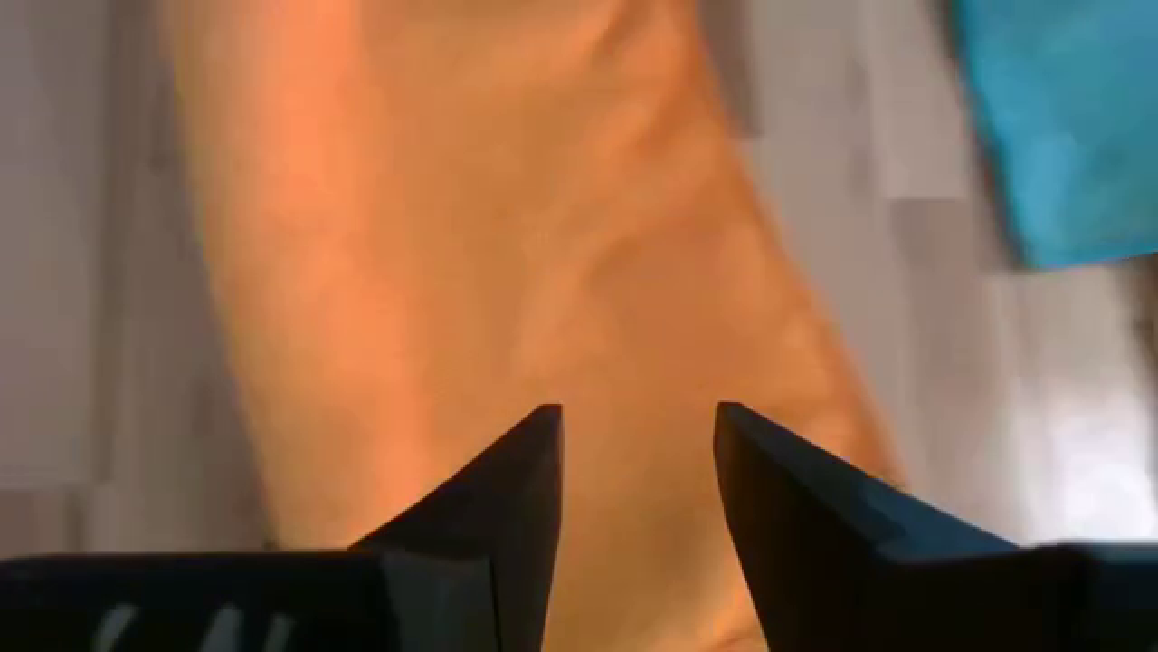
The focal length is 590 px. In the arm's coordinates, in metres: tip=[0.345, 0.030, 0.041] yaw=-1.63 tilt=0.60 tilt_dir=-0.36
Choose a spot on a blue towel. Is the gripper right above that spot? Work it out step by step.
Blue towel: at (1059, 55)
Where the gripper would land: (589, 435)
Offset right in the picture ≈ 0.169 m
Offset up in the picture ≈ 0.135 m
Picture right, in the arm's axes = (cos(yaw), sin(yaw)) = (cos(-1.63), sin(-1.63)) = (-0.059, -0.998)
Picture up, in the arm's axes = (-sin(yaw), cos(yaw)) = (0.998, -0.059)
Move = offset right · picture right + offset up · picture up = 0.169 · (-0.059, -0.998) + 0.135 · (0.998, -0.059) = (0.125, -0.177) m
Target = tip + move = (0.345, 0.030) + (0.125, -0.177) = (0.470, -0.147) m
Distance to move = √(0.125² + (-0.177)²) = 0.217 m
Lined up (within 0.02 m)? 0.217 ≥ 0.02, so no
